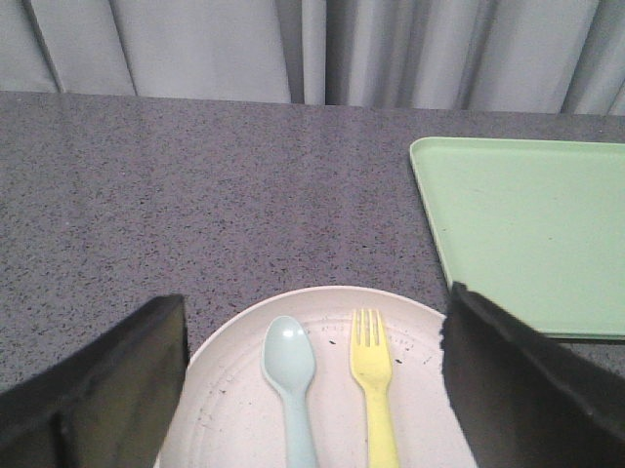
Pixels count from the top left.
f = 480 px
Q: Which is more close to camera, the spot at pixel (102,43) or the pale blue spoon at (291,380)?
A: The pale blue spoon at (291,380)
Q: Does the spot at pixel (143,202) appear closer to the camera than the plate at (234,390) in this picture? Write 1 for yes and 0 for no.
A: 0
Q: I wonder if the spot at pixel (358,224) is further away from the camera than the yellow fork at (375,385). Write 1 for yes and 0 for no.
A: 1
